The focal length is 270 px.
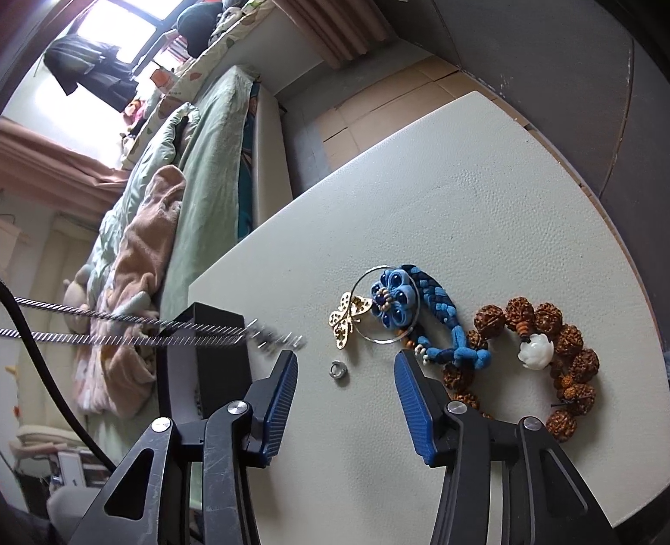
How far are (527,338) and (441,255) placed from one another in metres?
0.08

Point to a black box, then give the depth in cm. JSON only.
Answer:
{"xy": [222, 377], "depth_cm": 19.8}

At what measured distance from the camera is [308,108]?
1.22 meters

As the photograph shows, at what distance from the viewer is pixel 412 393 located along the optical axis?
84 mm

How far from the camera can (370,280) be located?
0.619ft

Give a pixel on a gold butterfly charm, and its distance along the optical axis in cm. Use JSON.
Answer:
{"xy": [348, 320], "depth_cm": 18.2}

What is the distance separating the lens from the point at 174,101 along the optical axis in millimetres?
1149

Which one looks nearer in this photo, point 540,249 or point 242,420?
point 242,420

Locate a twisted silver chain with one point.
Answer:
(123, 340)

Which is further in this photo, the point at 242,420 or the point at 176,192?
the point at 176,192

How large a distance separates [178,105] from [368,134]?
122.4 cm

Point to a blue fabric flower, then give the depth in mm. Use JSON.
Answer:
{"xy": [393, 297], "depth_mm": 156}

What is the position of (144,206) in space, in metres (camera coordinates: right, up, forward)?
(-0.452, 0.164, 0.499)

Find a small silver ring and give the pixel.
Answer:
(338, 369)

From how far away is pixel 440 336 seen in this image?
146mm

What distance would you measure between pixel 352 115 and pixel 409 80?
11.90 inches

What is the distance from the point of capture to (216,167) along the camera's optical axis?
0.56 m

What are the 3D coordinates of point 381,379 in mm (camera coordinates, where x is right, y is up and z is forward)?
(30, -69, 160)

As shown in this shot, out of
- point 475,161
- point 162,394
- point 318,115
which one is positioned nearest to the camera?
point 475,161

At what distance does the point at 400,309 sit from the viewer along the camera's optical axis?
0.498 ft

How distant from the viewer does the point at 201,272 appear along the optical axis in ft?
1.29

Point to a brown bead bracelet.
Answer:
[567, 334]

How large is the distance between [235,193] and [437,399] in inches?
23.73
